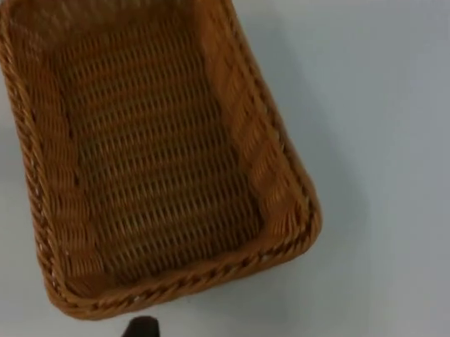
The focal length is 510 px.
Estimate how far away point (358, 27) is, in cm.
47.1
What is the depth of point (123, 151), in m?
0.426
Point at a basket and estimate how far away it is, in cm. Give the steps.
Location: (170, 187)
Endpoints: (24, 165), (278, 114)
Size in pixels = sqrt((278 - 24)**2 + (165 - 114)**2) = 259 px
True size ~ 18.9 cm
Depth = focal length * true size / size in pixels = 510 * 18.9 / 259 = 37.2 cm
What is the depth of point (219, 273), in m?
0.335
